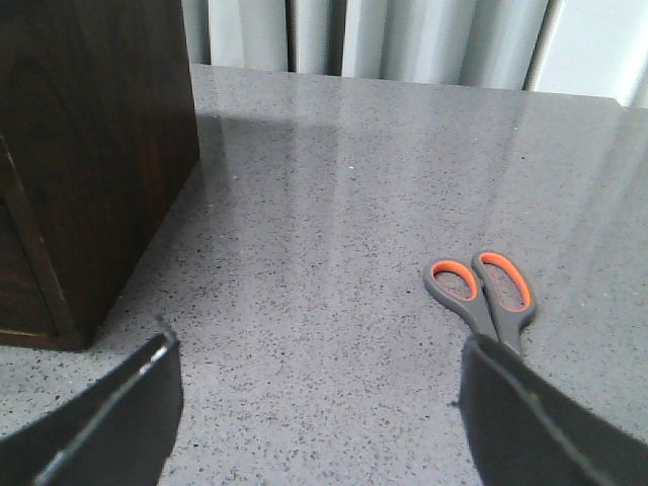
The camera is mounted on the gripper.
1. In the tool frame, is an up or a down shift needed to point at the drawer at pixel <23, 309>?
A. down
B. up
A
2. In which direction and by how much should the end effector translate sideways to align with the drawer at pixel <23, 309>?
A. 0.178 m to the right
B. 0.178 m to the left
B
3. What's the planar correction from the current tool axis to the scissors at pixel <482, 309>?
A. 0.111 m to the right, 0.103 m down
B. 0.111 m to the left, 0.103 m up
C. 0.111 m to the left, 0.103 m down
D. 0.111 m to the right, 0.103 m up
A
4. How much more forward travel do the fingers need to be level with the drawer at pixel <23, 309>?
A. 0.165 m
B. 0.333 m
A
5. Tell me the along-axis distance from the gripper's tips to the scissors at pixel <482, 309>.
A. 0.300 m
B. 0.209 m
B
